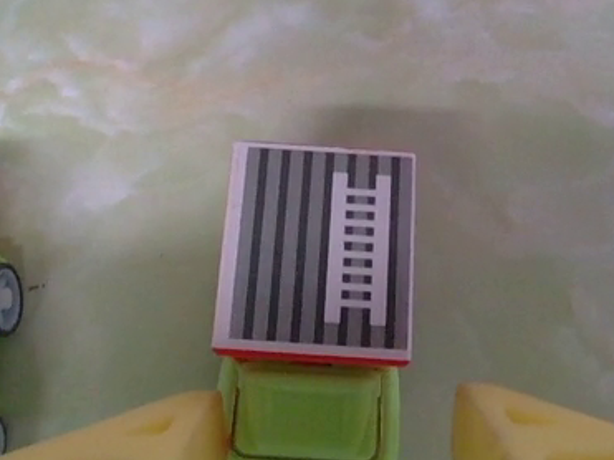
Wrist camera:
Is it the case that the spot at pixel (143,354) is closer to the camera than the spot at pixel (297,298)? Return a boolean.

False

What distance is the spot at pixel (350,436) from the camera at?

10.0 cm.

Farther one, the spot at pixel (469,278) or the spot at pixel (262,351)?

The spot at pixel (469,278).

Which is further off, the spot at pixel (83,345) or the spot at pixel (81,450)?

The spot at pixel (83,345).

